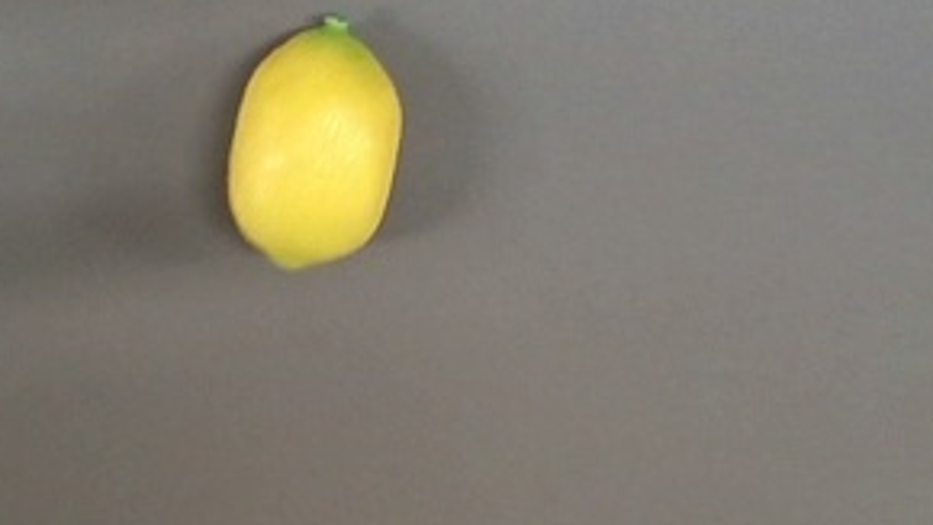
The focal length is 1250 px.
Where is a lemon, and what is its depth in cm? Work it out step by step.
Pixel: (320, 149)
Endpoints: (292, 270), (338, 16)
Size in the image = √((338 − 292)² + (270 − 16)²) = 258 px
Real size ≈ 9.6 cm
Depth = focal length × real size ÷ size in the image = 1250 × 9.6 ÷ 258 = 46.5 cm
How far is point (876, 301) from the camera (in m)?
0.51
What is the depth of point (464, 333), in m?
0.52
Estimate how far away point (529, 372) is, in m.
0.52
